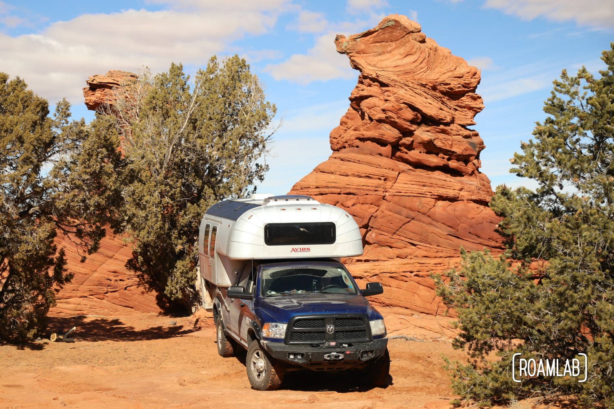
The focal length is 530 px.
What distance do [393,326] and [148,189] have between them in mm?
9430

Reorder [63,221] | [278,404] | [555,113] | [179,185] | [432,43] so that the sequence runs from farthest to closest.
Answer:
[432,43] → [179,185] → [63,221] → [555,113] → [278,404]

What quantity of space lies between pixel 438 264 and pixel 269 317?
11.5 meters

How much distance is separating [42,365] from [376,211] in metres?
12.6

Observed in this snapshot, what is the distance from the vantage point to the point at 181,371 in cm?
1057

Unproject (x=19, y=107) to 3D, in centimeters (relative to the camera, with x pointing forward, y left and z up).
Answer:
(1256, 684, 231)

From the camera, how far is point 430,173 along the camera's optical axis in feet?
69.6

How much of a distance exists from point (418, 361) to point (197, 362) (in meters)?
4.89

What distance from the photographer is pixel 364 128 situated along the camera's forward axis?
21.6 meters

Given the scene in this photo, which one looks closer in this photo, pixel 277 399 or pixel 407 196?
pixel 277 399

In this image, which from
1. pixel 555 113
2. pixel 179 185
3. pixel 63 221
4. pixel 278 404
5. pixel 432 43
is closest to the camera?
pixel 278 404

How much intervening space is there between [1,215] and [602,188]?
461 inches

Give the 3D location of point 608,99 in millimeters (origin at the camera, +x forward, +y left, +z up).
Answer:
(8102, -4640, 1614)

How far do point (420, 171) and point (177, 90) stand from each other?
1026 centimetres

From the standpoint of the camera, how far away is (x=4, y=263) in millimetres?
15617

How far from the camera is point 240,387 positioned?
364 inches

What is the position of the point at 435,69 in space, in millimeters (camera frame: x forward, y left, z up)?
(21953, -5345, 5635)

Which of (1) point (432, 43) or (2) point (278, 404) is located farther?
(1) point (432, 43)

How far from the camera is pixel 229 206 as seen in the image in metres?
12.6

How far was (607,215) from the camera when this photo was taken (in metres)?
7.52

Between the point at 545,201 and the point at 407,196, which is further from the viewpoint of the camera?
the point at 407,196

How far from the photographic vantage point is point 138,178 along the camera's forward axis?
1828 centimetres

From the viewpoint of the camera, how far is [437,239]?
19.6 metres
